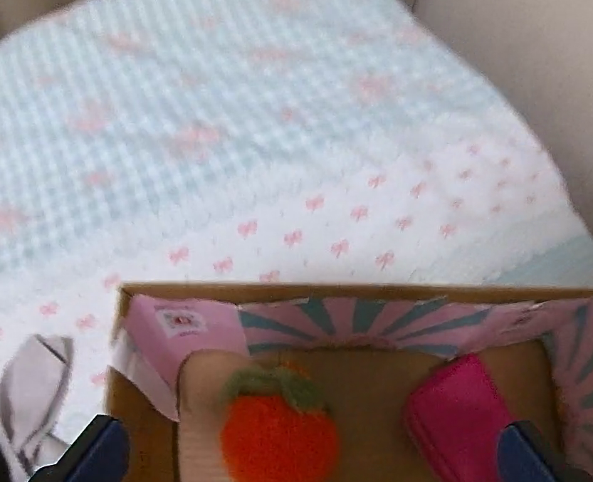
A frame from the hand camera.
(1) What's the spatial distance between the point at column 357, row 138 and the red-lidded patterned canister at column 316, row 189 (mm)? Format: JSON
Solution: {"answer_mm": null}
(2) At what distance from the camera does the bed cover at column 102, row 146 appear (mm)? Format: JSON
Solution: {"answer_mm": 393}
